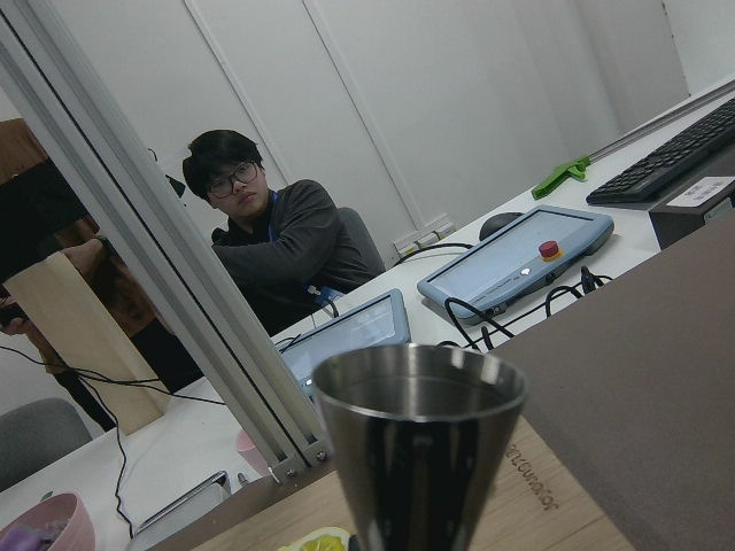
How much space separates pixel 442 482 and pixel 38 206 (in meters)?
1.070

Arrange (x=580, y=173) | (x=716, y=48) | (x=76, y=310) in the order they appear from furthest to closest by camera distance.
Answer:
(x=716, y=48) > (x=580, y=173) > (x=76, y=310)

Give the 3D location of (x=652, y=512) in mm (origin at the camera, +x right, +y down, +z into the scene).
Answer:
(171, 140, 319)

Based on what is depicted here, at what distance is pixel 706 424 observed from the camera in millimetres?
353

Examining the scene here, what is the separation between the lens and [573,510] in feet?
1.069

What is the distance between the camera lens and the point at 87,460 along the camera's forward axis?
3.664 ft

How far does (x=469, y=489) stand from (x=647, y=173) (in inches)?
37.17

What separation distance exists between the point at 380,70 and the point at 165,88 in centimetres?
88.8

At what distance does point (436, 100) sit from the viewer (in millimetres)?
2366

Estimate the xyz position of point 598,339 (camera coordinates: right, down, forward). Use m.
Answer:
(0.210, 0.055, 0.485)

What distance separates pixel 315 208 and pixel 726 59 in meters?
1.552

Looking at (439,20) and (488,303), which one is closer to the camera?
(488,303)

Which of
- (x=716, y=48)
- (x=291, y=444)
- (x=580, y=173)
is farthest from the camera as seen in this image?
(x=716, y=48)

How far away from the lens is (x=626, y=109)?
6.970 ft

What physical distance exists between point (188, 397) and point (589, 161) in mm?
1013

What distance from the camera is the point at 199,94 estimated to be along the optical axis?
2179 millimetres

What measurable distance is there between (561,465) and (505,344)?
7.81 inches

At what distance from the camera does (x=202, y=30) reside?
6.931 feet

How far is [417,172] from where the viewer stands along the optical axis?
95.60 inches

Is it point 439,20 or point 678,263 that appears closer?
point 678,263

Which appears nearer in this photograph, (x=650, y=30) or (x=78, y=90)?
(x=78, y=90)

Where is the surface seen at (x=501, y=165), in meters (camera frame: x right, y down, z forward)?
(0.621, -0.527, 2.493)

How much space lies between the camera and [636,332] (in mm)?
469
